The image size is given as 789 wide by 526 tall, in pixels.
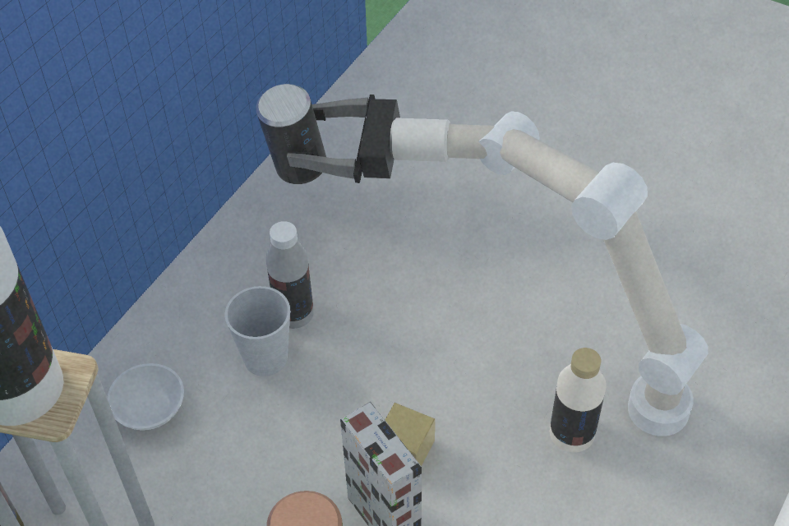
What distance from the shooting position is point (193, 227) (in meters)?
2.084

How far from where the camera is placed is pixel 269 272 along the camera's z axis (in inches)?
54.54

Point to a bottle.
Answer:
[290,272]

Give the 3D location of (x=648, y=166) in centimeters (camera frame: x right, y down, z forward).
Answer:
(33.7, -12.8, 160.8)

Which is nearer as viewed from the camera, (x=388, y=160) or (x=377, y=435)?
(x=377, y=435)

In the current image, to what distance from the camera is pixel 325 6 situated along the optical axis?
7.142 feet

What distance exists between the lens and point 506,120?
4.680 feet

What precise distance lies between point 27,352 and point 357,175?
56.0 cm

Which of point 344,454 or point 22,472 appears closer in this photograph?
point 344,454

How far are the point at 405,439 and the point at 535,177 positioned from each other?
1.041 feet

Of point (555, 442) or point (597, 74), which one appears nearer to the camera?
point (555, 442)

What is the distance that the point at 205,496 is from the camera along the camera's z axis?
4.317 feet

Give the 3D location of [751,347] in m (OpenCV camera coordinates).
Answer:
(0.421, 0.099, 1.425)

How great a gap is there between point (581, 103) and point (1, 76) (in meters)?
0.771

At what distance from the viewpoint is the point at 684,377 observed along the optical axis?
126.0 centimetres

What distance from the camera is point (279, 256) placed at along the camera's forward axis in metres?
1.358

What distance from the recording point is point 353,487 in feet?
4.150

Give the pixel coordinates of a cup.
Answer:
(259, 320)

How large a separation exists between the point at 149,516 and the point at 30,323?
0.391 m
